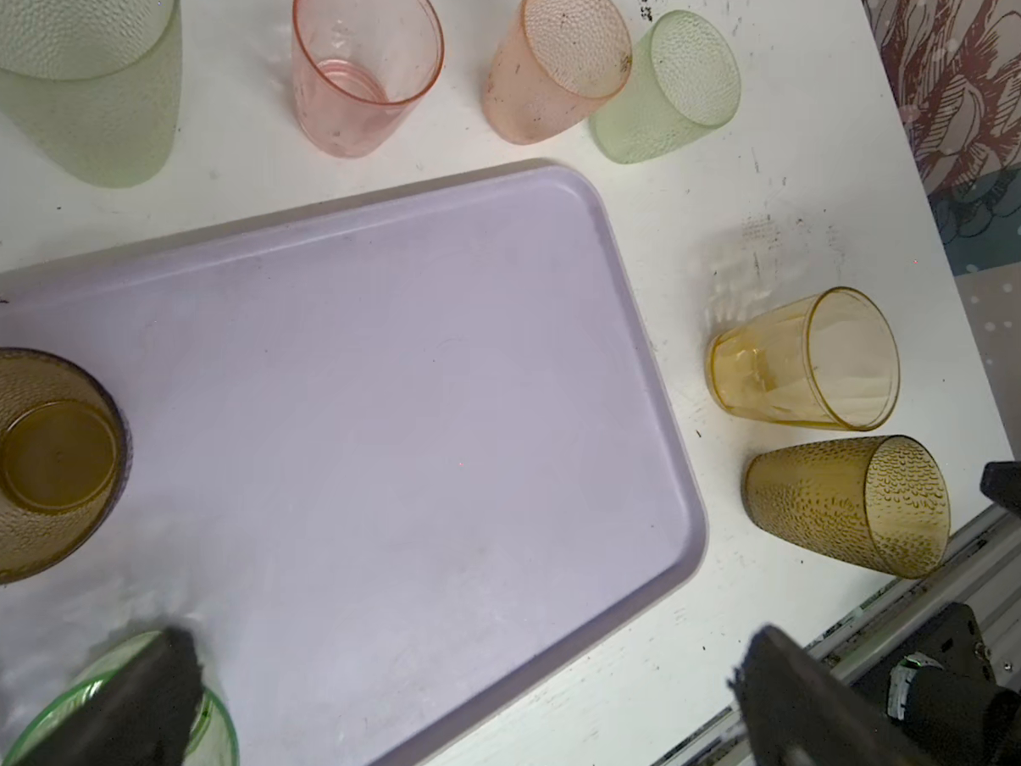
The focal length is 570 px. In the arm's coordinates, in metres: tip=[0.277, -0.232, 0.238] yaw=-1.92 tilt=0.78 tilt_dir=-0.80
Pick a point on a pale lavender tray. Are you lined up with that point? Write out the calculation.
Pale lavender tray: pixel (411, 502)
Where the gripper would land if lowered straight down: (295, 526)
Gap right in the image ≈ 0.061 m
Gap up in the image ≈ 0.011 m
Image right, in the arm's axes = (cos(yaw), sin(yaw)) = (cos(-1.92), sin(-1.92)) = (-0.342, -0.940)
Image up, in the arm's axes = (-sin(yaw), cos(yaw)) = (0.940, -0.342)
Move = gap right × image right + gap up × image up = 0.061 × (-0.342, -0.940) + 0.011 × (0.940, -0.342) = (-0.011, -0.061) m
Target = tip + move = (0.277, -0.232) + (-0.011, -0.061) = (0.266, -0.293) m
Distance to move = √((-0.011)² + (-0.061)²) = 0.062 m
Lined up (within 0.02 m)? 0.062 ≥ 0.02, so no
